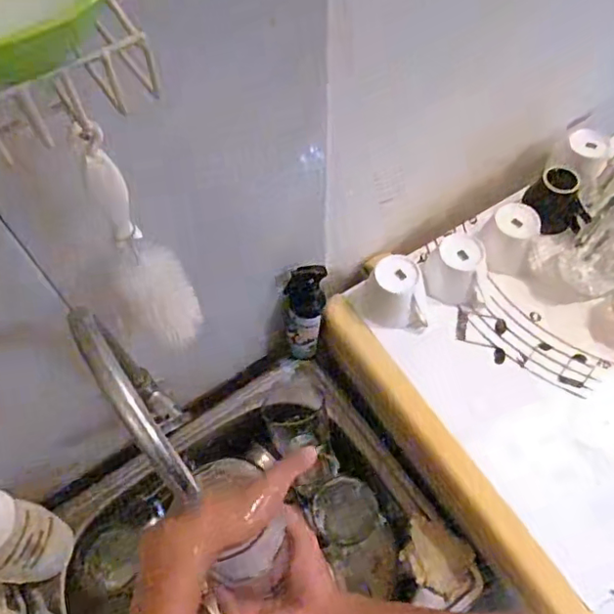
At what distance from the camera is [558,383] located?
73.4 cm

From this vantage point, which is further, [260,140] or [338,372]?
[260,140]

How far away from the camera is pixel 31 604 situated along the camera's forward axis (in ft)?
2.230

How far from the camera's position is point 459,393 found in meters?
0.738

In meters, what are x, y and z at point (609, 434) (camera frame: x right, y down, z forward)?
(0.366, 0.154, 0.702)

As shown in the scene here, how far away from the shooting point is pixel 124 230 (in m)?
0.422

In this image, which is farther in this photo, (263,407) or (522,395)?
(263,407)

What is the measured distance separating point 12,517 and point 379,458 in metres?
0.439

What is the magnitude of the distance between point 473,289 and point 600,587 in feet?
1.214

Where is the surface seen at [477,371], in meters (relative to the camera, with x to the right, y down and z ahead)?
(0.220, 0.083, 0.748)

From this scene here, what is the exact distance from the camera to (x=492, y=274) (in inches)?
31.02

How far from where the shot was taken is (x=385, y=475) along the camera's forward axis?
2.512 ft

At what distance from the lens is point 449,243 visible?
773mm

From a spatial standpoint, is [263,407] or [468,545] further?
[263,407]

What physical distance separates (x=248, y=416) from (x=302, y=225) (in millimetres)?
332

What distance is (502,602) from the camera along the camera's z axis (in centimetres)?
67.7

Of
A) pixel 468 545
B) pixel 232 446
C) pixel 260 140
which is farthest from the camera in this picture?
pixel 260 140

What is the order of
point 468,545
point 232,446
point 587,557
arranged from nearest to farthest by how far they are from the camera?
point 587,557
point 468,545
point 232,446

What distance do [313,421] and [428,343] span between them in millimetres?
191

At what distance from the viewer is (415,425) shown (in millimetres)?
719

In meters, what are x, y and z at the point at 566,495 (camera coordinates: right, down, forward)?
(0.304, 0.220, 0.679)

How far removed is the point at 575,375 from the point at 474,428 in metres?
0.150

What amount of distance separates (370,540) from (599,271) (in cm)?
47.0
